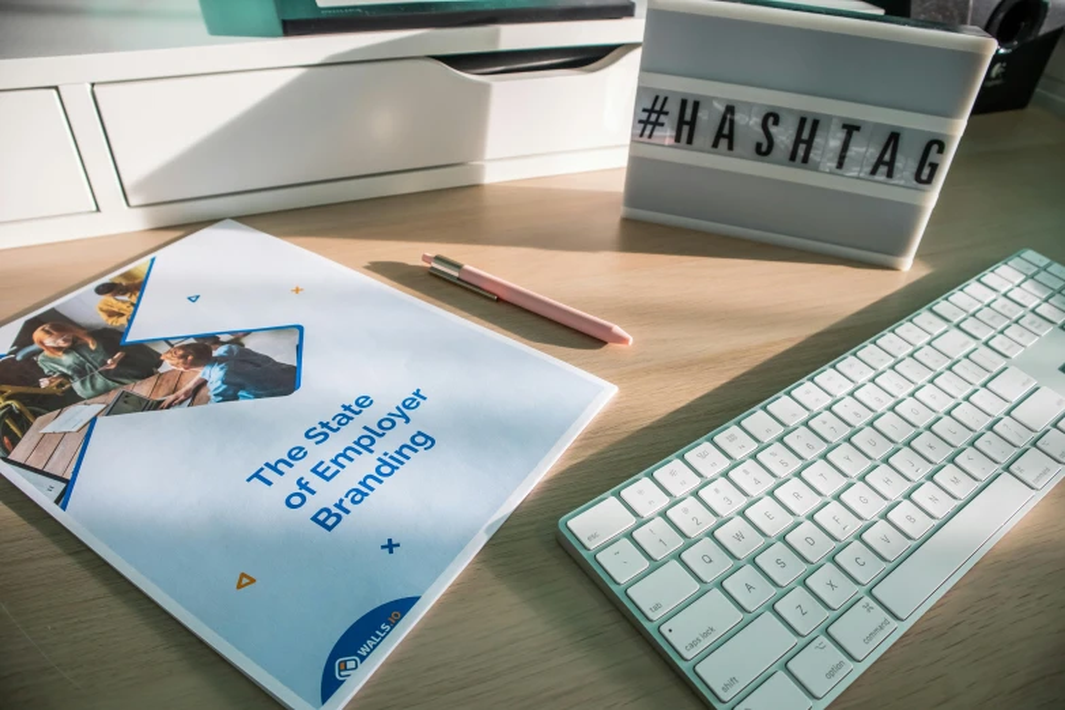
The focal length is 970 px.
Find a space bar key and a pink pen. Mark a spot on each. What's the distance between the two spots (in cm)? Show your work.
Space bar key: at (951, 546), depth ≈ 39.9 cm
Pink pen: at (525, 298), depth ≈ 51.4 cm
Gap in the image plane ≈ 20.7 cm
Depth gap = 51.4 - 39.9 = 11.5 cm
Total distance = √(gap in the image plane² + depth gap²) = √(20.7² + 11.5²) = 23.7 cm
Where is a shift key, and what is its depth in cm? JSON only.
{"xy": [746, 656], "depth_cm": 36.2}
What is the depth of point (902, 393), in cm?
45.8
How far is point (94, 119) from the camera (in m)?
0.52
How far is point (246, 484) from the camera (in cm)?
41.3
